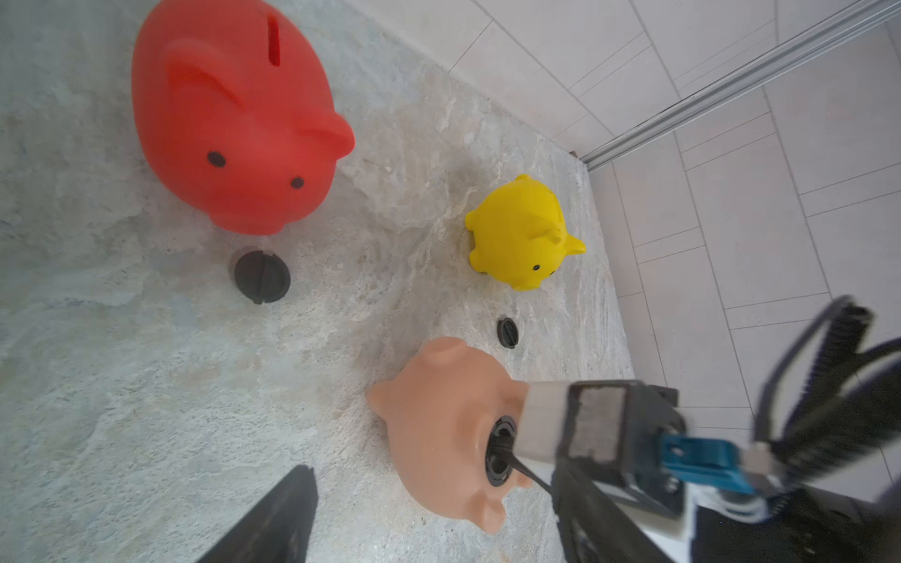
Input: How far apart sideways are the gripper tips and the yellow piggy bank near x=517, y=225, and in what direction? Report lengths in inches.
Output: 3.3 in to the right
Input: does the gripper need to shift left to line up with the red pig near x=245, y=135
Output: yes
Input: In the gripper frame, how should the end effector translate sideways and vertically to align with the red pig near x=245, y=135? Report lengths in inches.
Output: 3.6 in to the left, 3.3 in up
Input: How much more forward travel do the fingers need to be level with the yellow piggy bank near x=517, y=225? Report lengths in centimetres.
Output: 26.2 cm
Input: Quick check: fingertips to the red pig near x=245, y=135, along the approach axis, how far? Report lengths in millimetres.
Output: 107 mm
